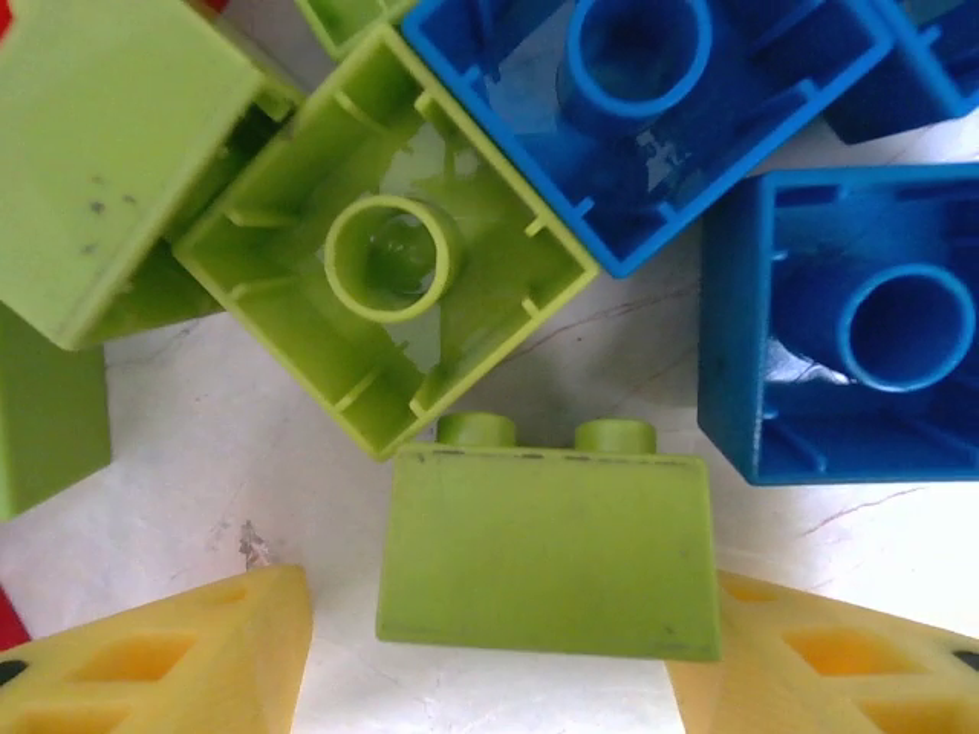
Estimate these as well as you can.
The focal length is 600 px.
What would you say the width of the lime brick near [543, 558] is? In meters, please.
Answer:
0.019 meters wide.
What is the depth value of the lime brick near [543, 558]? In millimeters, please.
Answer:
Estimated at 59 millimeters.
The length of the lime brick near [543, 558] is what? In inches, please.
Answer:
My estimate is 1.3 inches.
